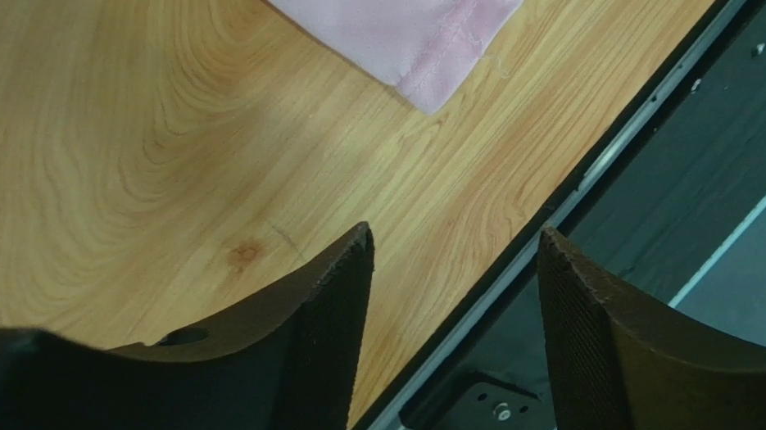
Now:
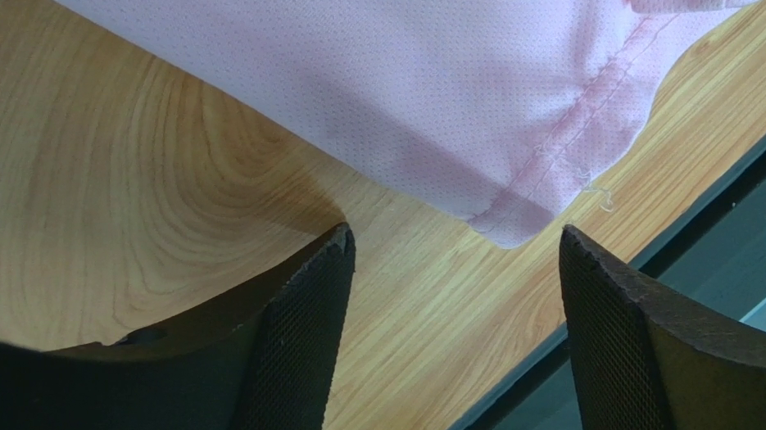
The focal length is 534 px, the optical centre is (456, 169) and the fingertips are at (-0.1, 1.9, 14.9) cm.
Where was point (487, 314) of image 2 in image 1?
[439, 210]
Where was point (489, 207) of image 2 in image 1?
[410, 70]
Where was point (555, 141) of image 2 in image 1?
[453, 19]
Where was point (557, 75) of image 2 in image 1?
out of view
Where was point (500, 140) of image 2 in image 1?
[413, 18]
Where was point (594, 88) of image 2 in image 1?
out of view
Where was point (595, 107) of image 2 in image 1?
out of view
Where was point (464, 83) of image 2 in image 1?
out of view
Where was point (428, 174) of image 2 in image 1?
[361, 38]
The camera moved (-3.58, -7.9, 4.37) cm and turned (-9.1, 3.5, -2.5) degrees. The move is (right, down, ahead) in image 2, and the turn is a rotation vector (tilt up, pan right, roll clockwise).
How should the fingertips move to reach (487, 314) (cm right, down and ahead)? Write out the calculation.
Same point in image 1: (439, 210)
Lens distortion: small
Corrected for the turn = (439, 210) rotated by (9.1, -3.5, 2.5) degrees = (406, 124)
Disparity in y = 124 − 314 = -190 px
Pixels from centre = 124 − 169 = -45 px
Depth = (focal length × move down − pixels from centre × move ahead) / disparity = (534 × (-7.9) − (-45) × 4.37) / (-190) = (-4218.6 − (-196.65)) / (-190) = -4021.95 / (-190) = 21.2 cm
Right of the camera = (x − centre x) × depth / focal length = (487 − 456) × 21.2 / 534 = 1.2 cm
Down from the camera = (y − centre y) × depth / focal length = (314 − 169) × 21.2 / 534 = 5.8 cm
From the fingertips = (right, down, depth) − fingertips = (1.2, 5.8, 21.2) − (-0.1, 1.9, 14.9) = (1.3, 3.9, 6.3) cm
Would closing now pinch that exact spot? no
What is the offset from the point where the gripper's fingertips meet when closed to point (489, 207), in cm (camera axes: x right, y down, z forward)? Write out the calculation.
Same point in image 1: (410, 70)
Lens distortion: small
Corrected for the turn = (410, 70) rotated by (9.1, -3.5, 2.5) degrees = (381, -25)
Disparity in y = -25 − 207 = -232 px
Pixels from centre = -25 − 169 = -194 px
Depth = (focal length × move down − pixels from centre × move ahead) / disparity = (534 × (-7.9) − (-194) × 4.37) / (-232) = (-4218.6 − (-847.78)) / (-232) = -3370.82 / (-232) = 14.5 cm
Right of the camera = (x − centre x) × depth / focal length = (489 − 456) × 14.5 / 534 = 0.9 cm
Down from the camera = (y − centre y) × depth / focal length = (207 − 169) × 14.5 / 534 = 1.0 cm
From the fingertips = (right, down, depth) − fingertips = (0.9, 1.0, 14.5) − (-0.1, 1.9, 14.9) = (1.0, -0.9, -0.4) cm
Would closing now pinch that exact spot? yes
